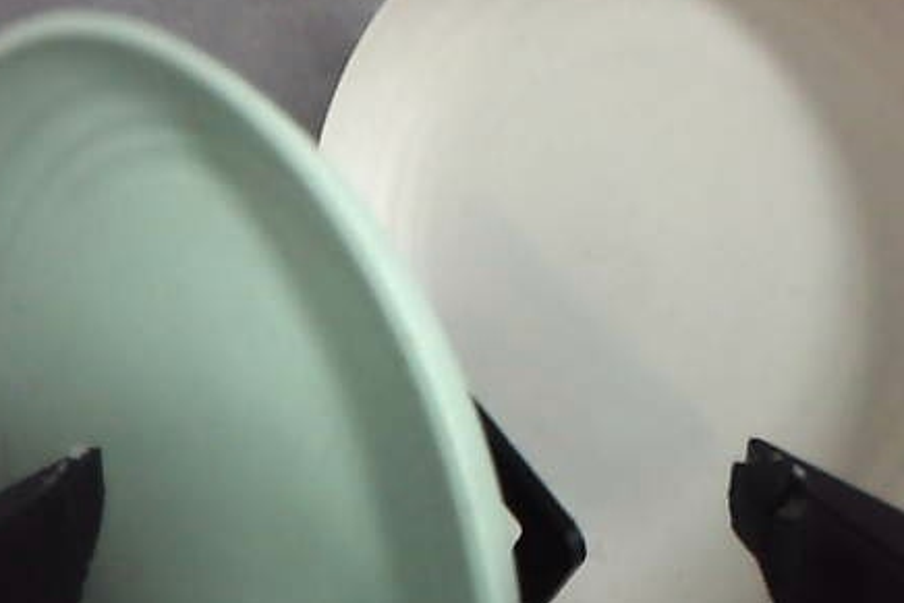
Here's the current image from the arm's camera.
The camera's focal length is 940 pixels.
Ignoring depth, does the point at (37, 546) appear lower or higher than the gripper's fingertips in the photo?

In the photo, the point at (37, 546) appears lower than the gripper's fingertips.

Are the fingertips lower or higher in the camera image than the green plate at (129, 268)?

In the camera image, the fingertips appear lower than the green plate at (129, 268).

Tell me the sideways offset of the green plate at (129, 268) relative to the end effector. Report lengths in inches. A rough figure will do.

Taken left-right from the claw, the green plate at (129, 268) is located 2 in to the left.

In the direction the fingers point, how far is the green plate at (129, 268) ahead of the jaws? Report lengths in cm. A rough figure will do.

For the fingertips to be even with the green plate at (129, 268), the arm must advance 5 cm.

